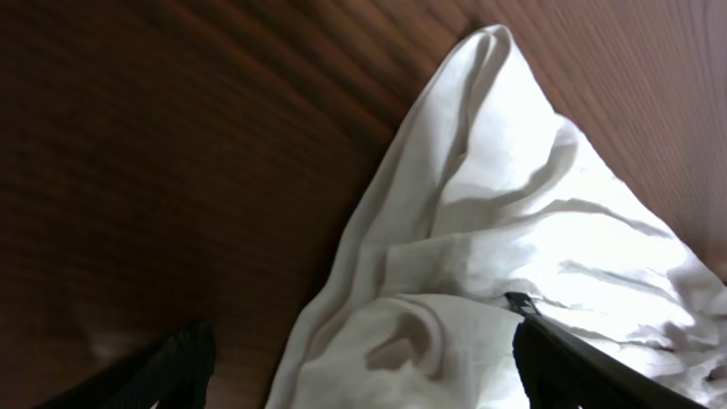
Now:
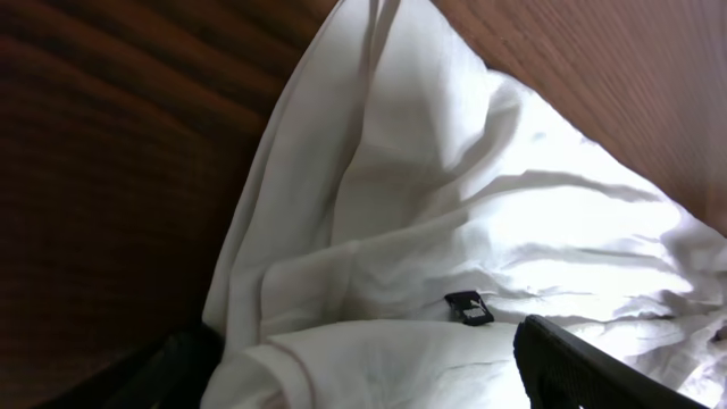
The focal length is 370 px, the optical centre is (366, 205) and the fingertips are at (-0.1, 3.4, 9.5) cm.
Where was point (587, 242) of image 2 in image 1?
[611, 267]
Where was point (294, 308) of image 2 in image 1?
[409, 280]
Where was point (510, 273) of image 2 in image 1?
[550, 284]
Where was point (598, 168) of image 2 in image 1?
[623, 203]
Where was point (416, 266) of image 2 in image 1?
[492, 262]
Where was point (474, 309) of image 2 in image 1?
[527, 307]
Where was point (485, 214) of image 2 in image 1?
[542, 228]
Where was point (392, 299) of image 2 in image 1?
[473, 287]
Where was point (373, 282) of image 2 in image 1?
[465, 269]
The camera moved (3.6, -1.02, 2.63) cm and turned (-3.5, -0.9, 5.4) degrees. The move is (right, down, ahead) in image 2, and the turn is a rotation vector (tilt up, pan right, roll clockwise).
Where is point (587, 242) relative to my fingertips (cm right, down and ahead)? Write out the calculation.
Match in image 1: (611, 267)
Lens distortion: small
Without the rotation = (611, 267) rotated by (3.5, 0.9, -5.4) degrees = (622, 221)
Shift in x = 622 − 587 = 35 px
Pixels from centre = 622 − 366 = 256 px
Depth = (focal length × move right − pixels from centre × move ahead) / shift = (370 × 3.6 − 256 × 2.63) / 35 = (1332 − 673.28) / 35 = 658.72 / 35 = 18.8 cm
Right of the camera ≈ 11.4 cm
Down from the camera ≈ 1.9 cm
From the fingertips = (right, down, depth) − fingertips = (11.4, 1.9, 18.8) − (-0.1, 3.4, 9.5) = (11.5, -1.5, 9.3) cm
Between the fingers? no
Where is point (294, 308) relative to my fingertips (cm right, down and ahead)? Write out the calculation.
Match in image 1: (409, 280)
Lens distortion: small
Without the rotation = (409, 280) rotated by (3.5, 0.9, -5.4) degrees = (420, 252)
Shift in x = 420 − 294 = 126 px
Pixels from centre = 420 − 366 = 54 px
Depth = (focal length × move right − pixels from centre × move ahead) / shift = (370 × 3.6 − 54 × 2.63) / 126 = (1332 − 142.02) / 126 = 1189.98 / 126 = 9.4 cm
Right of the camera = (x − centre x) × depth / focal length = (294 − 366) × 9.4 / 370 = -1.8 cm
Down from the camera = (y − centre y) × depth / focal length = (308 − 205) × 9.4 / 370 = 2.6 cm
From the fingertips = (right, down, depth) − fingertips = (-1.8, 2.6, 9.4) − (-0.1, 3.4, 9.5) = (-1.7, -0.8, -0.1) cm
Between the fingers? yes
